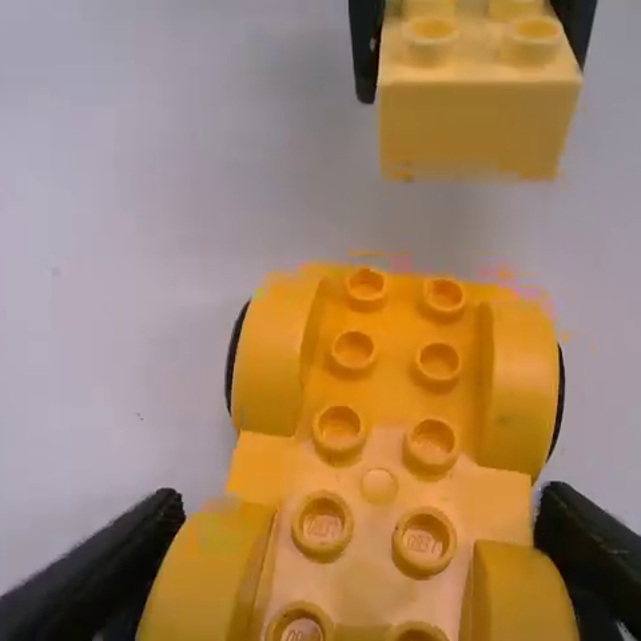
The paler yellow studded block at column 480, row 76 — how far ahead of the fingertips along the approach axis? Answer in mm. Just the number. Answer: 24
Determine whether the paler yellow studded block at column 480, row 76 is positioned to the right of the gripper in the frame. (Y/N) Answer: Y
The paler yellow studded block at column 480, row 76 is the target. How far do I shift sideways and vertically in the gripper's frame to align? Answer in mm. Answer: right by 19, then up by 72
